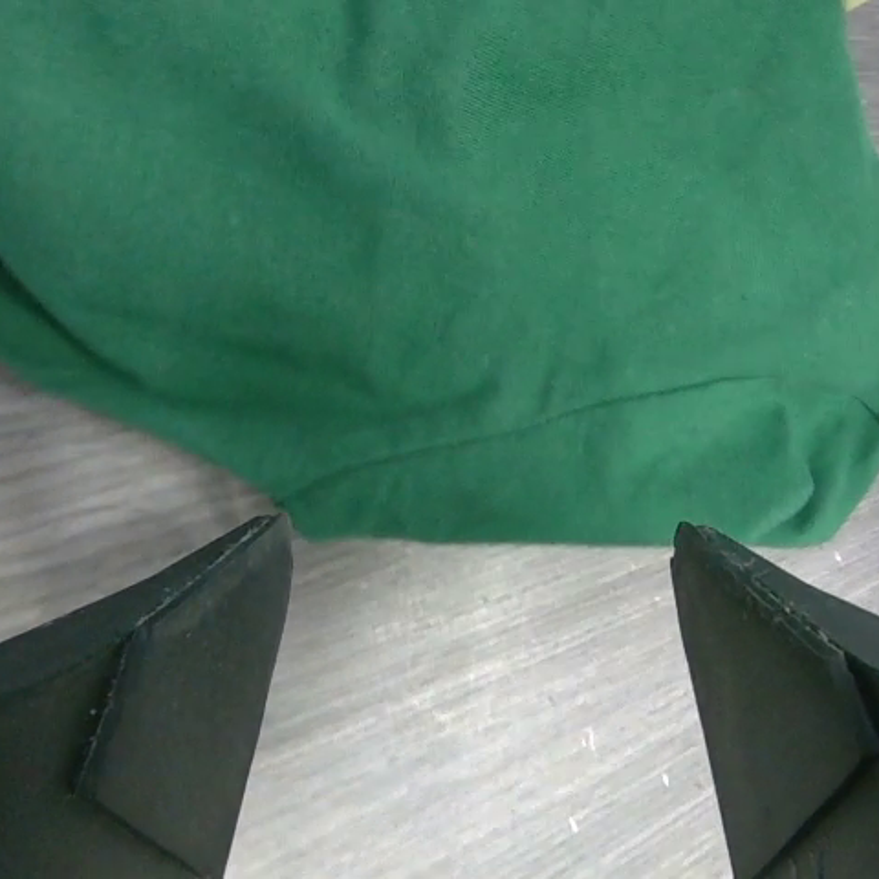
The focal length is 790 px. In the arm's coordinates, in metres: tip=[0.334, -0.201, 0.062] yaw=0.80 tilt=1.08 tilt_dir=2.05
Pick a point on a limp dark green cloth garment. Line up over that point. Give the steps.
Limp dark green cloth garment: at (473, 257)
Spot straight below the gripper: (404, 538)
Gap right in the picture ≈ -0.001 m
Gap up in the picture ≈ 0.055 m
Picture right, in the arm's axes = (cos(yaw), sin(yaw)) = (cos(0.80), sin(0.80)) = (0.697, 0.717)
Picture up, in the arm's axes = (-sin(yaw), cos(yaw)) = (-0.717, 0.697)
Move = gap right × picture right + gap up × picture up = -0.001 × (0.697, 0.717) + 0.055 × (-0.717, 0.697) = (-0.040, 0.038) m
Goal = tip + move = (0.334, -0.201) + (-0.040, 0.038) = (0.294, -0.163) m
Distance to move = √((-0.040)² + 0.038²) = 0.055 m
Lined up before the move (within 0.02 m)? 0.055 ≥ 0.02, so no
